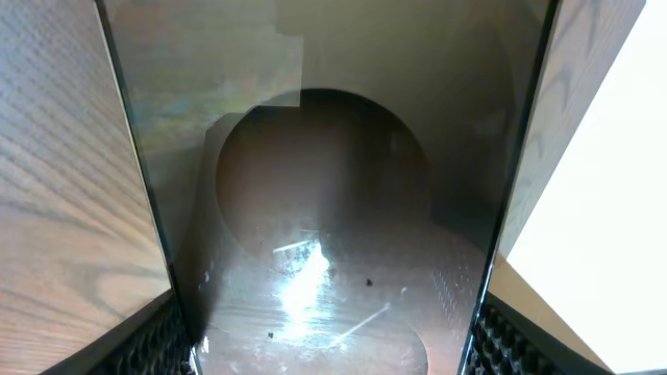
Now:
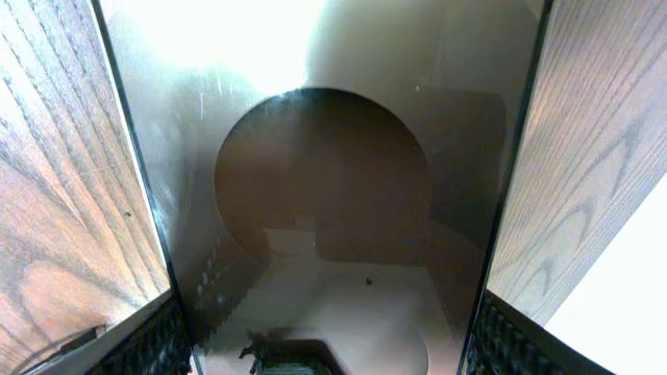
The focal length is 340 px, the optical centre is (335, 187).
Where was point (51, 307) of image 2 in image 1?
[127, 301]
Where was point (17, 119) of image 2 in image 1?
[34, 184]
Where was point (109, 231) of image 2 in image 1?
[145, 237]
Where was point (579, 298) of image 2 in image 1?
[576, 152]
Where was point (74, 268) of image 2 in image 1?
[130, 270]
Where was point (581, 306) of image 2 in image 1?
[578, 159]
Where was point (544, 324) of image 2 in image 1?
[548, 182]
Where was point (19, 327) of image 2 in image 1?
[111, 320]
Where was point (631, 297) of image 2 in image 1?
[620, 141]
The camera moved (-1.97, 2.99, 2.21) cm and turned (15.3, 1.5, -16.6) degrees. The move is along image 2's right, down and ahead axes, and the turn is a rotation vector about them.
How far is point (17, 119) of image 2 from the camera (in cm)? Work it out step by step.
Same point in image 1: (34, 184)
Lens distortion: small
Without the rotation = (34, 184) rotated by (-15.3, -1.5, 16.6) degrees = (19, 185)
Parallax in y = 185 - 119 = 66 px
Pixels from centre = 185 - 187 = -2 px
Depth = (focal length · move down - pixels from centre · move ahead) / parallax = (340 · 2.99 - (-2) · 2.21) / 66 = (1016.6 - (-4.42)) / 66 = 1021.02 / 66 = 15.5 cm
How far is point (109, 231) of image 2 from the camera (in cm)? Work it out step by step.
Same point in image 1: (145, 237)
Lens distortion: small
Without the rotation = (145, 237) rotated by (-15.3, -1.5, 16.6) degrees = (102, 272)
Parallax in y = 272 - 231 = 41 px
Pixels from centre = 272 - 187 = 85 px
Depth = (focal length · move down - pixels from centre · move ahead) / parallax = (340 · 2.99 - 85 · 2.21) / 41 = (1016.6 - 187.85) / 41 = 828.75 / 41 = 20.2 cm
